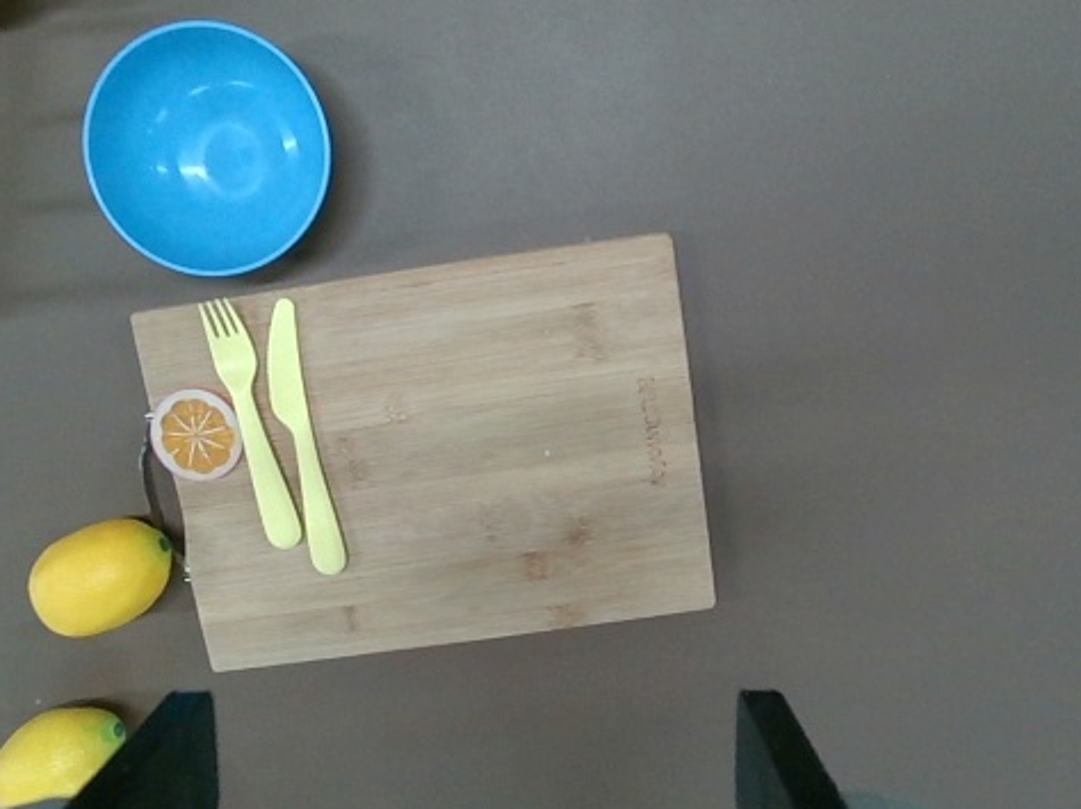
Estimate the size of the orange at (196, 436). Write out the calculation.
Physical size ≈ 5.6 cm
Opposite edges: (196, 390), (196, 479)
Apparent size = 479 − 390 = 89 px
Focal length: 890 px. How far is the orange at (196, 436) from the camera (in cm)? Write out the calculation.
Depth = focal length × physical size / apparent size = 890 × 5.6 / 89 = 56.0 cm
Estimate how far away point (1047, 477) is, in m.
0.559
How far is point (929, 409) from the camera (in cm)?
55.2
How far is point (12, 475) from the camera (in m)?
0.566
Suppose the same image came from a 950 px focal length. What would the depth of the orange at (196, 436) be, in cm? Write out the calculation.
Depth = focal length × physical size / apparent size = 950 × 5.6 / 89 = 59.8 cm
